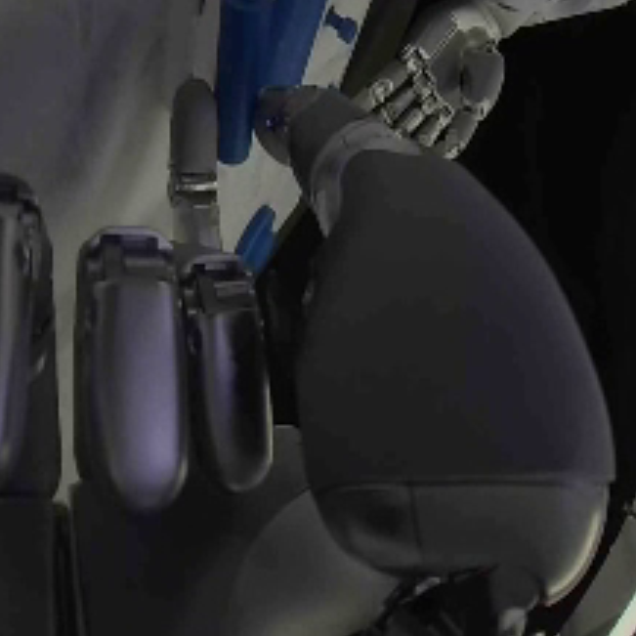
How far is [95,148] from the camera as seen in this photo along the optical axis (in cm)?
11.0

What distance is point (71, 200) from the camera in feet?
0.371

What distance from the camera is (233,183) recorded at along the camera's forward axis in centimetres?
24.4

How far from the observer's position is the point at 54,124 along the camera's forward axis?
0.087 metres

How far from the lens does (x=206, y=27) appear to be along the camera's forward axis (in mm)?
120

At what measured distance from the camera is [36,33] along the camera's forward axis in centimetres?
6.6

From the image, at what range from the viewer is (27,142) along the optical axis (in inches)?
3.24

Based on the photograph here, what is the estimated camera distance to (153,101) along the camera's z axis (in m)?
0.124

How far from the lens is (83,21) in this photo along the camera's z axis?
7.6 centimetres
